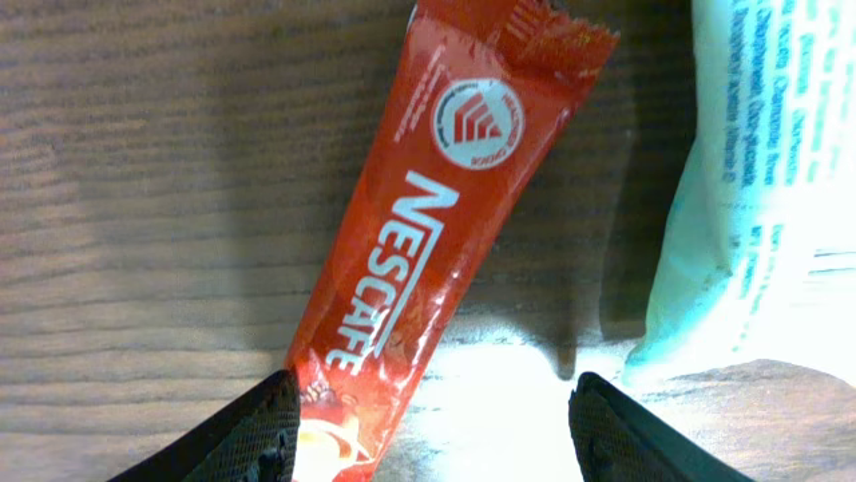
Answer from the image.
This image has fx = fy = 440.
> Toward which side of the image, left or right, must the packet @ (765, 198) move to be horizontally centred?
(a) right (b) left
b
> The red snack bag @ (503, 60) is fixed in place; which horizontal direction should the packet @ (765, 198) be shifted to reach it?
(a) right (b) left
b
> Looking from the packet @ (765, 198) in the image, is the red snack bag @ (503, 60) up or down?
(a) up (b) down
a
